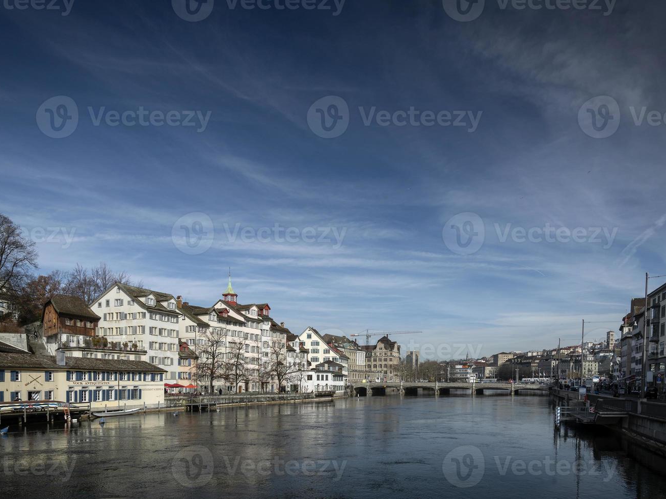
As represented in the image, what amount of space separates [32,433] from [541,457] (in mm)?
42612

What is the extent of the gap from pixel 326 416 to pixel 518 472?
44.3m

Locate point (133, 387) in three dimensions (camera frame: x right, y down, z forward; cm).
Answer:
(-2658, 1842, 7721)

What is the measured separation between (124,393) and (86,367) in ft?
26.4

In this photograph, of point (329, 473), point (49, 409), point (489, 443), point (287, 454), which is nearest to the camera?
point (329, 473)

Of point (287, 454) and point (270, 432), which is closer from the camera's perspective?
point (287, 454)

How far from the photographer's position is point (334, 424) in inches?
2598

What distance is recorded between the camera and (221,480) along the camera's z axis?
32.1 meters

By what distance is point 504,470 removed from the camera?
37.0 meters

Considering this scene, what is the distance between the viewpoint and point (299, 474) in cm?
3439

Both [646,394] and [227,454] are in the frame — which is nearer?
[227,454]

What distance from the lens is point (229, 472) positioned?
1360 inches

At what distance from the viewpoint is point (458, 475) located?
115 feet

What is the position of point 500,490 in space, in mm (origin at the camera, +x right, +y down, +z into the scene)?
(9115, 13093, 31381)

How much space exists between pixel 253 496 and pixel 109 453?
54.8 ft

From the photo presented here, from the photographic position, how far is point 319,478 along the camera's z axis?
33381 millimetres

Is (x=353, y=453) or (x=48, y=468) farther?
(x=353, y=453)

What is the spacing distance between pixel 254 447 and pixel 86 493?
16.9 metres

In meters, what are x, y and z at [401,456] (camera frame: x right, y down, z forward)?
(4.95, 15.03, 41.93)

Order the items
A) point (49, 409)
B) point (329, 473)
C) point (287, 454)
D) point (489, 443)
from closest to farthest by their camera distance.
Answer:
point (329, 473) < point (287, 454) < point (489, 443) < point (49, 409)

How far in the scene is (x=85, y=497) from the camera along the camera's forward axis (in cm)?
2824

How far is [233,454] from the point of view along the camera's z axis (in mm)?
40712

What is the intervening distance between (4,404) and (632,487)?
5417 cm
